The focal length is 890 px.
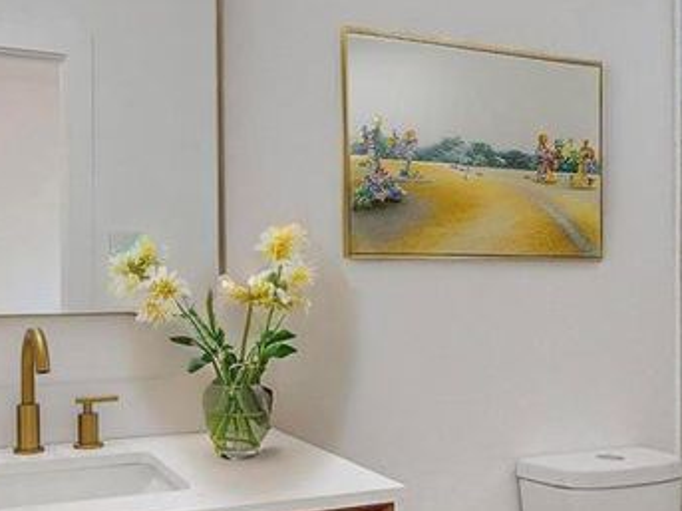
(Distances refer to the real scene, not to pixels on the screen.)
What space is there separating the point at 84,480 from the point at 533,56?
1.30m

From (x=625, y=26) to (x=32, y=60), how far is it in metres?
1.34

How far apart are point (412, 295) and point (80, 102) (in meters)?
0.76

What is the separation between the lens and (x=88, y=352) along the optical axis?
162 centimetres

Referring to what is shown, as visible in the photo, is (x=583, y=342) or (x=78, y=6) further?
(x=583, y=342)

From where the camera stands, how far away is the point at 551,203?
6.61ft

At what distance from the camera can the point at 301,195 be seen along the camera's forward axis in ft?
5.88

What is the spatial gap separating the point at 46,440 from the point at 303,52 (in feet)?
2.88

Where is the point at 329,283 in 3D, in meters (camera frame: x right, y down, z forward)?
(-0.02, 0.06, 1.81)

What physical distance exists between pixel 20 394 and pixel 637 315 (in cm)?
138

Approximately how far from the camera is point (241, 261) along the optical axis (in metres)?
1.73

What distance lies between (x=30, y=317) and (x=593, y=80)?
1332 millimetres

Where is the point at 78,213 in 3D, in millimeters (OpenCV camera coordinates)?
(-462, -72, 1622)

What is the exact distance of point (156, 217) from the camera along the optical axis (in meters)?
1.66

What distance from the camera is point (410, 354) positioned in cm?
188

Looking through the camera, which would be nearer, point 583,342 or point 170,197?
point 170,197

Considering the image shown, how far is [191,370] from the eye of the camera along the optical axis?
1516mm

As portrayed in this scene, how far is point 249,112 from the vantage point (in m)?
1.75

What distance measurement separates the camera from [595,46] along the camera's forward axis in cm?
208

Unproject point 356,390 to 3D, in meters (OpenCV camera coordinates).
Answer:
(0.04, 0.28, 1.82)
